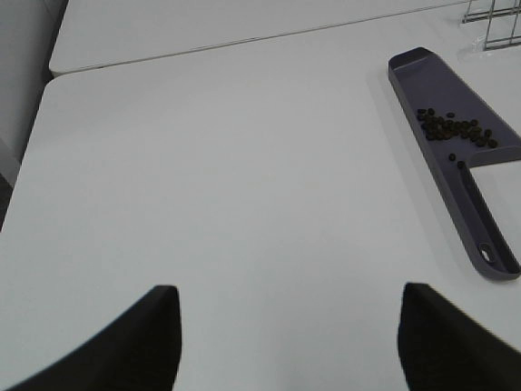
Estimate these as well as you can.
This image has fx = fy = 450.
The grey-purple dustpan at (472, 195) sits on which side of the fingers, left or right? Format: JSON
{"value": "right"}
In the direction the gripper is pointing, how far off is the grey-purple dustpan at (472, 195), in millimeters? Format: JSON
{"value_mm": 314}
